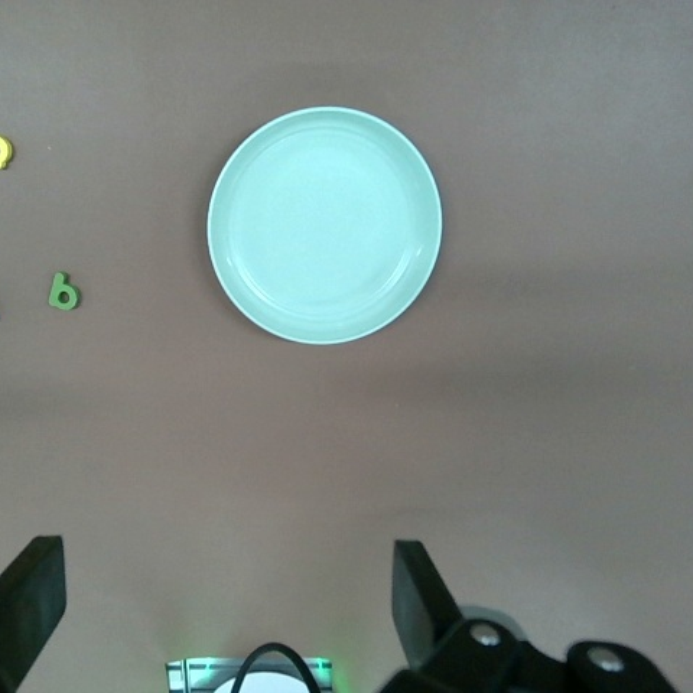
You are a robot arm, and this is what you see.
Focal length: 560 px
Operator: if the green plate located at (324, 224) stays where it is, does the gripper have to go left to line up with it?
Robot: no
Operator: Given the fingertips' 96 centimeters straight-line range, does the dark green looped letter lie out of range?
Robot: no
